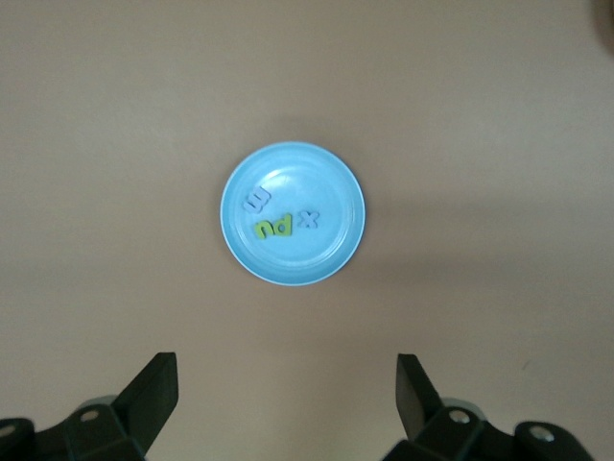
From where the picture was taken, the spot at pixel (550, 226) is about 55 cm away.
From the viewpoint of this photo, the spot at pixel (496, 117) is 52 cm away.
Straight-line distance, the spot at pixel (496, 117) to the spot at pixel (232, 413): 60 cm.
